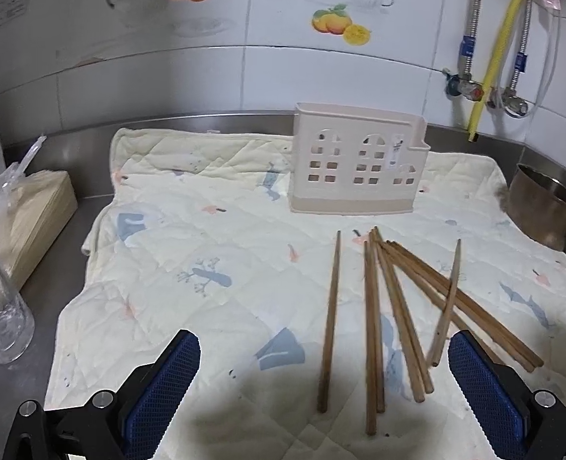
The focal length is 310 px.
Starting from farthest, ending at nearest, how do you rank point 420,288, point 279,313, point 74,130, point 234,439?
point 74,130
point 420,288
point 279,313
point 234,439

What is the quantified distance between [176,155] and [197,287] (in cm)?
23.6

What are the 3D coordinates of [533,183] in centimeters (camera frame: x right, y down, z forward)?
(40.5, -8.4, 38.3)

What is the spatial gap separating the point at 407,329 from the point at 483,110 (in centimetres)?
53.4

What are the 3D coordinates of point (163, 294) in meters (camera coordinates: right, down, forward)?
(-0.121, 0.062, 0.289)

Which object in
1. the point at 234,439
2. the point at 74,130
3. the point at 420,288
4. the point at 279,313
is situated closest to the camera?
the point at 234,439

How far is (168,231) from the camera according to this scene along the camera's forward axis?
37.6 cm

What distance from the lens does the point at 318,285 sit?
313mm

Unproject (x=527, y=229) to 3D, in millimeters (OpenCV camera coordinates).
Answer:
(417, -6, 413)

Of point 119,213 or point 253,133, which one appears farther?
point 253,133

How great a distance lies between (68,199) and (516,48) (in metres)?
0.87

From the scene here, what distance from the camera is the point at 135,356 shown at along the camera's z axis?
0.23 m

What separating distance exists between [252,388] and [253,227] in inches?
8.70

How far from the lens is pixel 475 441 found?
16.1cm

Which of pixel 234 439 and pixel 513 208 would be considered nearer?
pixel 234 439

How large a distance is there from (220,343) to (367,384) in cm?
12.6

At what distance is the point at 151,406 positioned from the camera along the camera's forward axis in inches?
2.78

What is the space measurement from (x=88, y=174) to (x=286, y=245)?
37.3 cm

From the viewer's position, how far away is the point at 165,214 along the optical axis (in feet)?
1.33

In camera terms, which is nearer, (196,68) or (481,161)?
(196,68)

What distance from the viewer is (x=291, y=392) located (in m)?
0.21

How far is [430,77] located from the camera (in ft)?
1.56

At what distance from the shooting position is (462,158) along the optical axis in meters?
0.54
